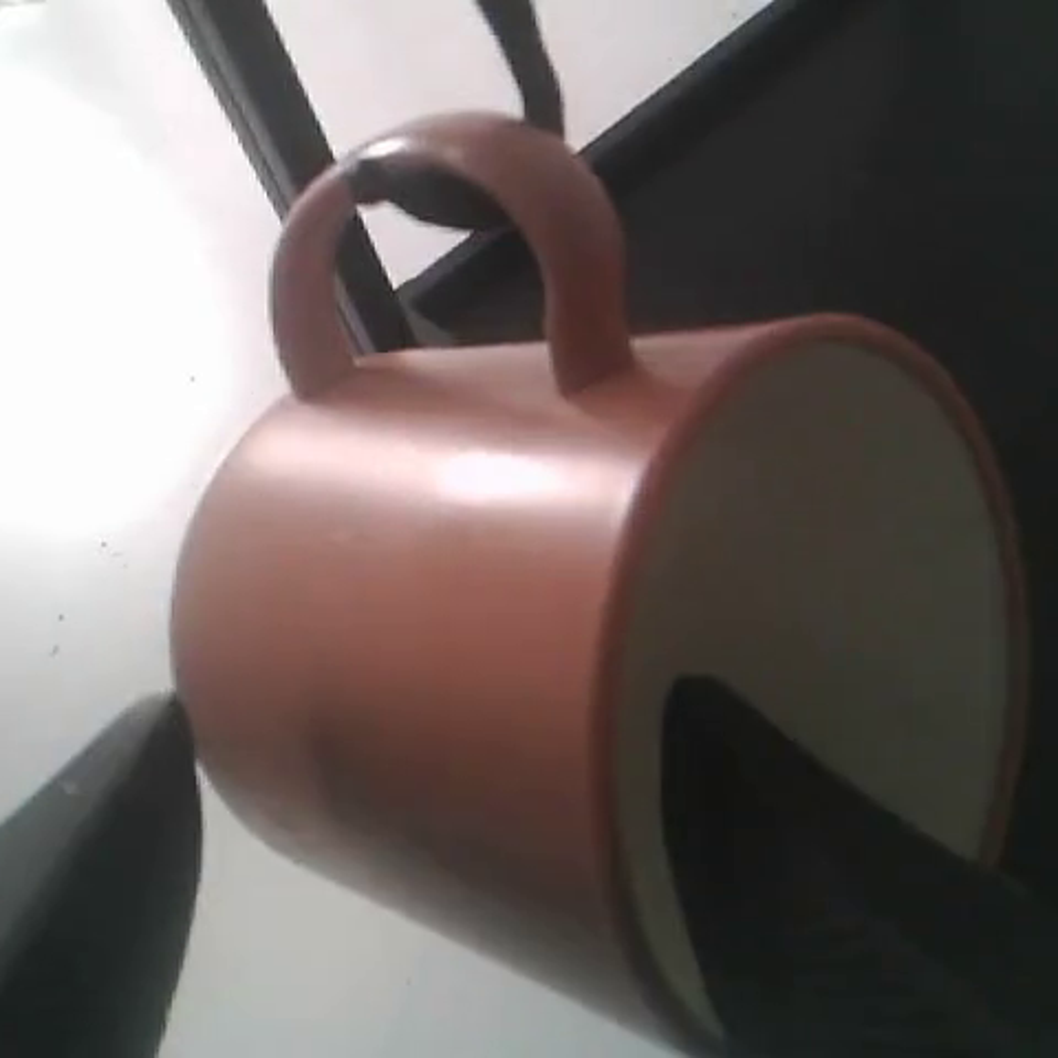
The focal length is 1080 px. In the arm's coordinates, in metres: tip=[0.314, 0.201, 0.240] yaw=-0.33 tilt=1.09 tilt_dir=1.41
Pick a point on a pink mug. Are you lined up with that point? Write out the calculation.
Pink mug: at (406, 640)
Going straight down, the gripper lands at: (416, 787)
Error right in the image ≈ 0.003 m
Error up in the image ≈ 0.010 m
Image right, in the arm's axes = (cos(yaw), sin(yaw)) = (cos(-0.33), sin(-0.33)) = (0.946, -0.324)
Image up, in the arm's axes = (-sin(yaw), cos(yaw)) = (0.324, 0.946)
Move = error right · image right + error up · image up = 0.003 · (0.946, -0.324) + 0.010 · (0.324, 0.946) = (0.006, 0.008) m
Target = tip + move = (0.314, 0.201) + (0.006, 0.008) = (0.320, 0.209) m
Distance to move = √(0.006² + 0.008²) = 0.010 m
Lined up (within 0.02 m)? 0.010 < 0.02, so yes
